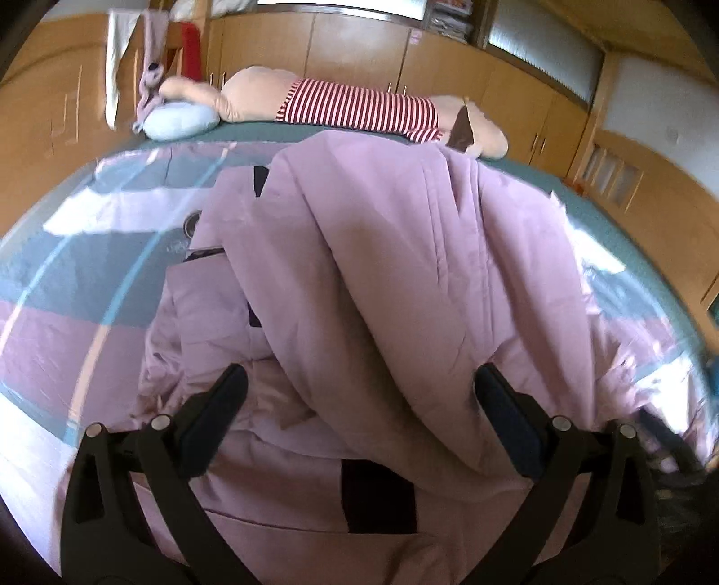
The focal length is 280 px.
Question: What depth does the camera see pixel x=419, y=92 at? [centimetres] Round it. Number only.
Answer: 93

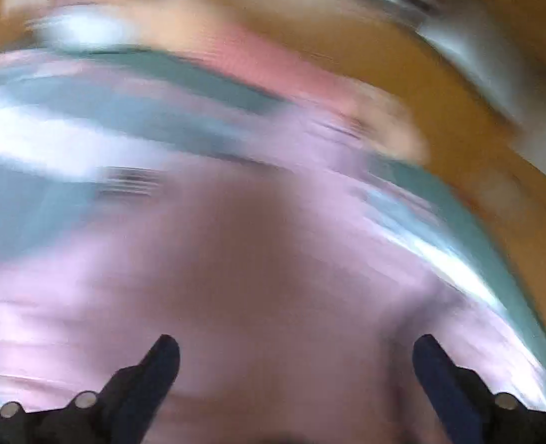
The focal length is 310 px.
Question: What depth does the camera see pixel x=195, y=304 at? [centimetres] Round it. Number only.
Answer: 26

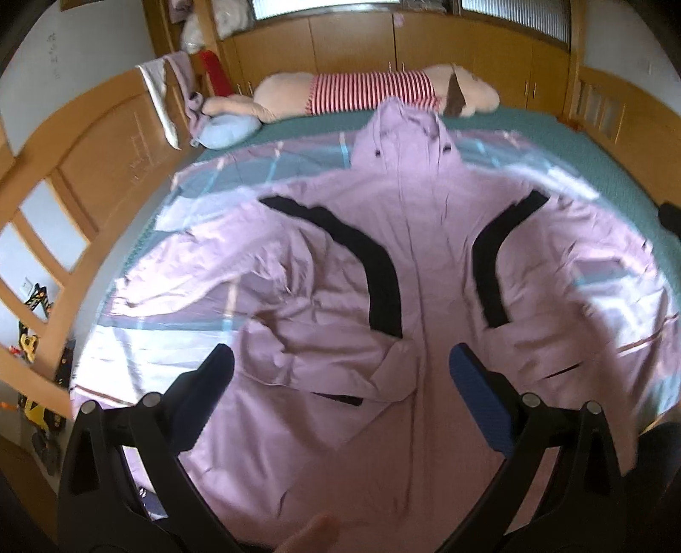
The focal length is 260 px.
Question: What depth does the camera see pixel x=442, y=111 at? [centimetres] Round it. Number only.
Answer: 86

